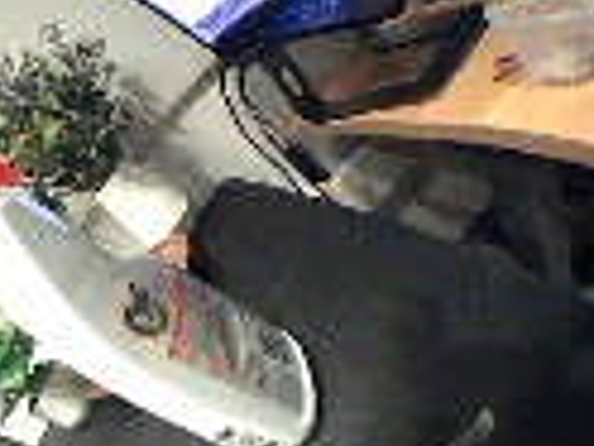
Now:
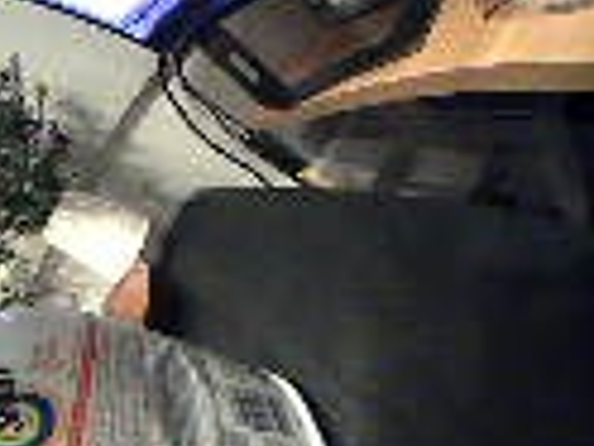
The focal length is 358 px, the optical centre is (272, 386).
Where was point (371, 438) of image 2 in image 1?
[342, 377]
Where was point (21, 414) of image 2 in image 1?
[151, 313]
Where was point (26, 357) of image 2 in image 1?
[151, 285]
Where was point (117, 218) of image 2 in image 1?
[161, 191]
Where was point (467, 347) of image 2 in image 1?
[410, 327]
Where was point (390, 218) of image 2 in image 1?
[381, 236]
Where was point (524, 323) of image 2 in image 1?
[447, 316]
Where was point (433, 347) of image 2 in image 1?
[390, 325]
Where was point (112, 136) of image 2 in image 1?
[164, 118]
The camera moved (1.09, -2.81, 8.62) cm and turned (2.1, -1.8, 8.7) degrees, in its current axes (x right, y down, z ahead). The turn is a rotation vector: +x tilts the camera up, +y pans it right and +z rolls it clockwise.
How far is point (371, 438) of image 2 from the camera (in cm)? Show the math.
Same point in image 1: (342, 377)
Lens distortion: small
Without the rotation = (342, 377) rotated by (-2.1, 1.8, -8.7) degrees = (352, 379)
Parallax in y = 379 - 438 = -59 px
Pixels from centre = 379 - 386 = -7 px
Depth = (focal length * move down - pixels from centre * move ahead) / parallax = (358 * (-2.81) - (-7) * 8.62) / (-59) = (-1005.98 - (-60.34)) / (-59) = -945.64 / (-59) = 16.0 cm
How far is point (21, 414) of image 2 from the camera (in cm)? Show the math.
Same point in image 1: (151, 313)
Lens distortion: too large to triangulate
Estimated depth ~ 8.5 cm
